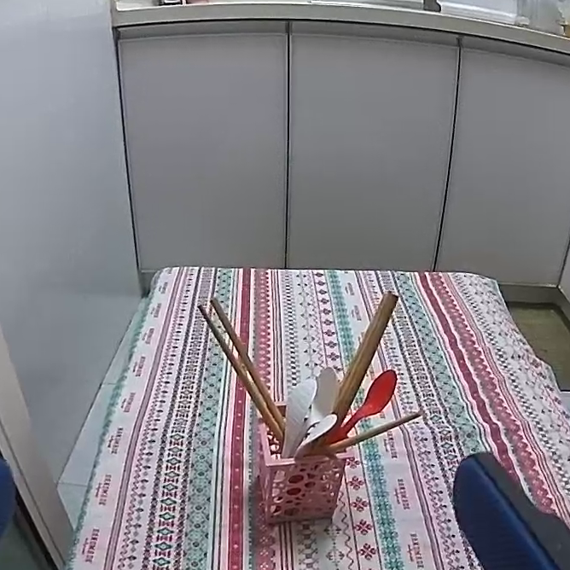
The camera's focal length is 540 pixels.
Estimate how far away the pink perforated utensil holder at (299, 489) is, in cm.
46.4
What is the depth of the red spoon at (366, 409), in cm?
44.7
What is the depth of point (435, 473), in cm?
53.3
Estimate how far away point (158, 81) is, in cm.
109.4
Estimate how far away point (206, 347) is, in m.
0.741
